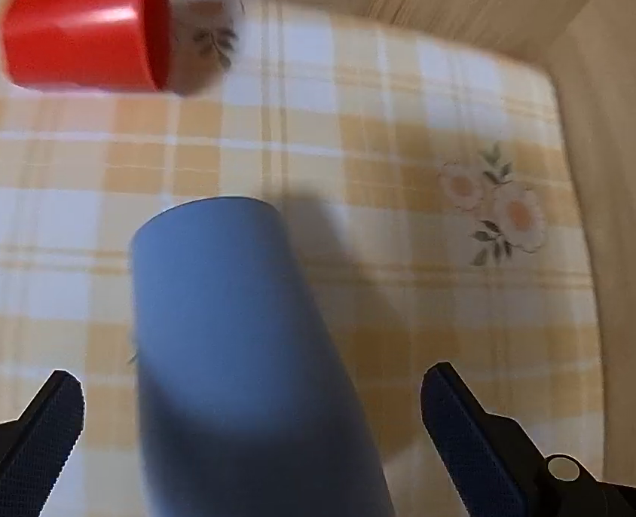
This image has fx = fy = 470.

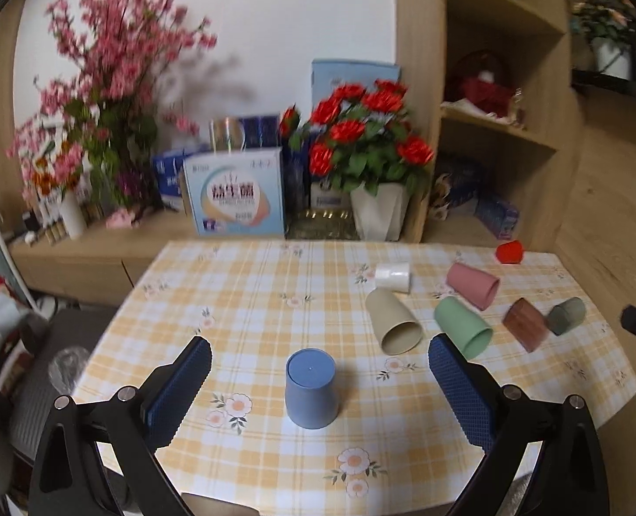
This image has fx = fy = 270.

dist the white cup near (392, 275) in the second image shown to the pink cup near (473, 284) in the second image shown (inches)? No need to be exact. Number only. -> 7
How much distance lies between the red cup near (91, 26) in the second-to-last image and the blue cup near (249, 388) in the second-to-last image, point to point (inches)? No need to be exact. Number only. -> 5
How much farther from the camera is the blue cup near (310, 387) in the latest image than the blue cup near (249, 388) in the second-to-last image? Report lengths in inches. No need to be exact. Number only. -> 6
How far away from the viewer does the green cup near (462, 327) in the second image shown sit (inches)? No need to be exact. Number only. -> 14
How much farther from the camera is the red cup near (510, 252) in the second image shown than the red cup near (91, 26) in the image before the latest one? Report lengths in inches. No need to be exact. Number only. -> 18
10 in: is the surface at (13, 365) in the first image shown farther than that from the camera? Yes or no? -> no
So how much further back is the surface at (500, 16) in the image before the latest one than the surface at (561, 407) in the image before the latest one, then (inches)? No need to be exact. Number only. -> 2
